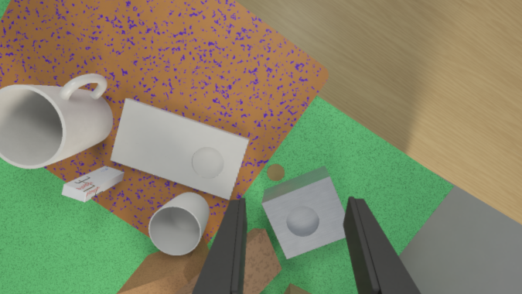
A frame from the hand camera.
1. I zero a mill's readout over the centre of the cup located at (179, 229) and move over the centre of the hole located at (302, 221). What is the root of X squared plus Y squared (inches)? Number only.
6.1
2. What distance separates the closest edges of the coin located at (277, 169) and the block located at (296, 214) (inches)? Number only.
0.2
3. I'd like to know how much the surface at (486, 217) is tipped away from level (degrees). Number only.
90
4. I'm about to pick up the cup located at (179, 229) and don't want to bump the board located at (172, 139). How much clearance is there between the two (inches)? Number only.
0.3
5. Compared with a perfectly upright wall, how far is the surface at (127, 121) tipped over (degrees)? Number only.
90
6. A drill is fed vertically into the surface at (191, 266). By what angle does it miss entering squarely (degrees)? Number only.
90
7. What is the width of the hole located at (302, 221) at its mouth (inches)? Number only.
1.6
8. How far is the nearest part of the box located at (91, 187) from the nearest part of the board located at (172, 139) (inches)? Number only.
0.5
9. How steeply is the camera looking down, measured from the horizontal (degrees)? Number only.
78
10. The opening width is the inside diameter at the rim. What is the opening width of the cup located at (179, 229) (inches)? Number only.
2.4
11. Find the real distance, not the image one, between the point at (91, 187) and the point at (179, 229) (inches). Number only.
5.0
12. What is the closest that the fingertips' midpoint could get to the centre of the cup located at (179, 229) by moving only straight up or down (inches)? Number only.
7.2
